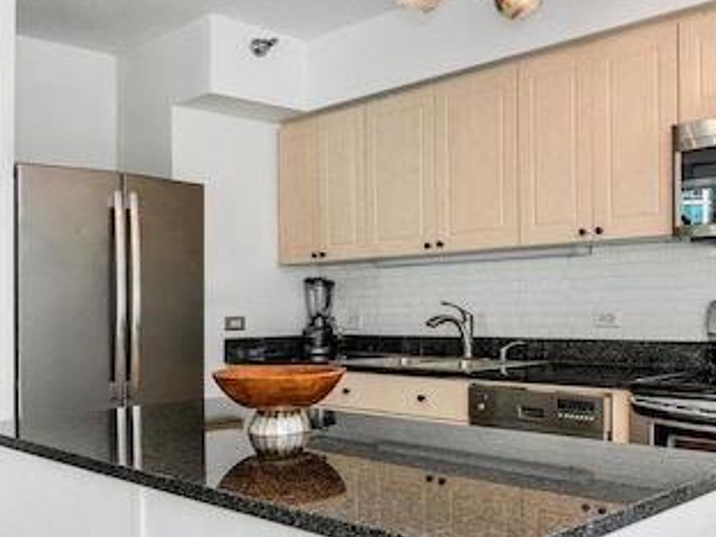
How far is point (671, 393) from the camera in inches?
107

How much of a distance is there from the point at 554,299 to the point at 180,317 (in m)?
1.76

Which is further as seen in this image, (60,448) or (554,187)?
(554,187)

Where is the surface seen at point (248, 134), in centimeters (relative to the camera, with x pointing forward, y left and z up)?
(479, 60, 75)

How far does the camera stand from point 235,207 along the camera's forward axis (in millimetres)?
4716

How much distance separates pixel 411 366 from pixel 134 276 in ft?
4.45

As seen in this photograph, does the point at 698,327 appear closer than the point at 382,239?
Yes

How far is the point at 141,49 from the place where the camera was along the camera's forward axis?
4751 mm

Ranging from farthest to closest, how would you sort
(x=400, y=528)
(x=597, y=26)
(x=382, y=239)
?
(x=382, y=239)
(x=597, y=26)
(x=400, y=528)

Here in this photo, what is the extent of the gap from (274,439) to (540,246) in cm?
213

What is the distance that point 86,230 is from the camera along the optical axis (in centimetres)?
376

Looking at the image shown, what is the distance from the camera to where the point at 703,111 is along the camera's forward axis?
2.96 metres

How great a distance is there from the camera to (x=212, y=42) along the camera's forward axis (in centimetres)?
423

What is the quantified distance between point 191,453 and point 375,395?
2199 millimetres

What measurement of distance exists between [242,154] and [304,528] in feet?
12.2

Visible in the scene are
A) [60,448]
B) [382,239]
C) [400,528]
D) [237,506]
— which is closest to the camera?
[400,528]

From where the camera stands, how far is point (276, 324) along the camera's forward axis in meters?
4.86

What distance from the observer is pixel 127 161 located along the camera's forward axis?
4872 mm

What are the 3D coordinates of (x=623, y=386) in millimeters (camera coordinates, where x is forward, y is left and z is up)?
(2908, -933, -416)

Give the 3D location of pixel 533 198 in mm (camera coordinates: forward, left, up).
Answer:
(3556, -750, 297)

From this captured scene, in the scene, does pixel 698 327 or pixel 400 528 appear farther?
pixel 698 327

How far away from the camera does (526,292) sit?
4.00 meters

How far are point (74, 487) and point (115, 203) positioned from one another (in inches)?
84.7
